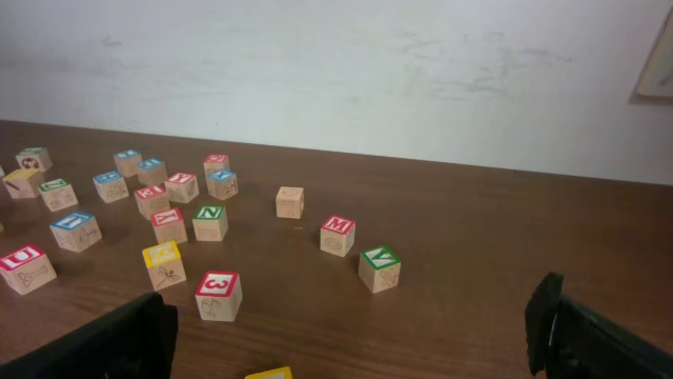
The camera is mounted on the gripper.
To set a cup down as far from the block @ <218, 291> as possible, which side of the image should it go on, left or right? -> right
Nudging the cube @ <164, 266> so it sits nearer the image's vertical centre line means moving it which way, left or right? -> right
